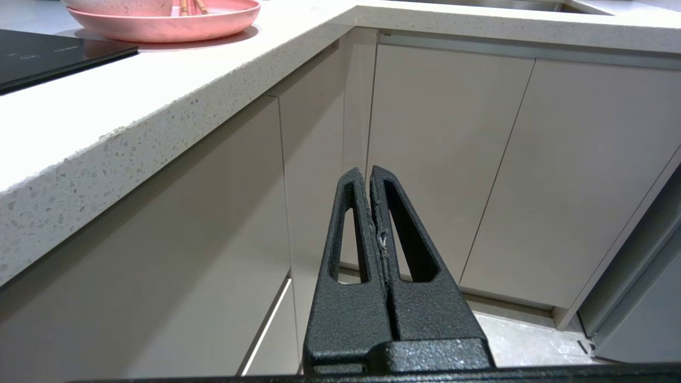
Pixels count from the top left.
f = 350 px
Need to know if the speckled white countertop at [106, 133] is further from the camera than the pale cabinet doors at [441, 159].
no
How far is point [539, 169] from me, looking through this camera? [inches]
30.5in
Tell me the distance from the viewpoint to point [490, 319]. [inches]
41.8in
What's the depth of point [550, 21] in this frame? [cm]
60.4cm
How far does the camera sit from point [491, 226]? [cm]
90.1cm
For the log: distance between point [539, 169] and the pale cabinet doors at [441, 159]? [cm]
21.6cm
